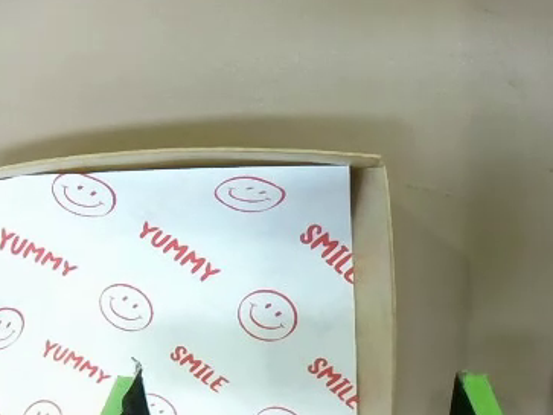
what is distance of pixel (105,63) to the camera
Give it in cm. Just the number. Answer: 14.9
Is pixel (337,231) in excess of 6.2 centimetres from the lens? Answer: Yes.
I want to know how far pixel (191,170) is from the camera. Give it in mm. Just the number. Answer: 130
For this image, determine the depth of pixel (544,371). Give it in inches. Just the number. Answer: 6.1
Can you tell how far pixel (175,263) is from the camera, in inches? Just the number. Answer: 6.3
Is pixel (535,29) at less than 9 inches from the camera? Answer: Yes.
